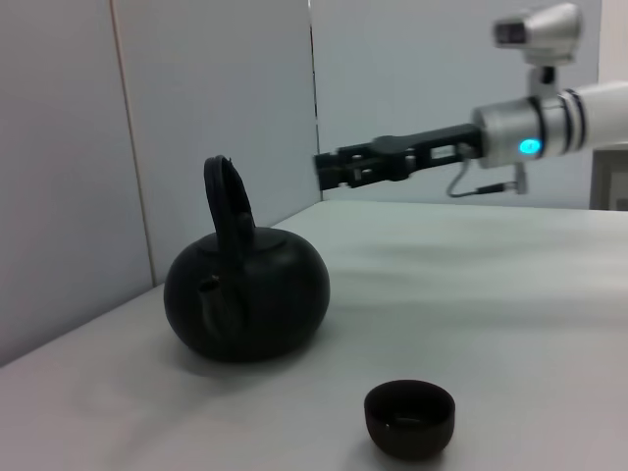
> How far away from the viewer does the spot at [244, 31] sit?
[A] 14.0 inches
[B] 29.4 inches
B
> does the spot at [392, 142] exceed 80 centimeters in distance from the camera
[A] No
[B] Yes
A
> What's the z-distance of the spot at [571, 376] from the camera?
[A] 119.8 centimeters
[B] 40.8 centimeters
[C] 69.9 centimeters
B
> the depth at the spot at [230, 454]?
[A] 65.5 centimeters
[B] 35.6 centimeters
B
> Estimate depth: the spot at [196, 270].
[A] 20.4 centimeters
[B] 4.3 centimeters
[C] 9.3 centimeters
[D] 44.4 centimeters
D
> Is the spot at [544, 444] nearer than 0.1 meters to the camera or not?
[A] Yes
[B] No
B
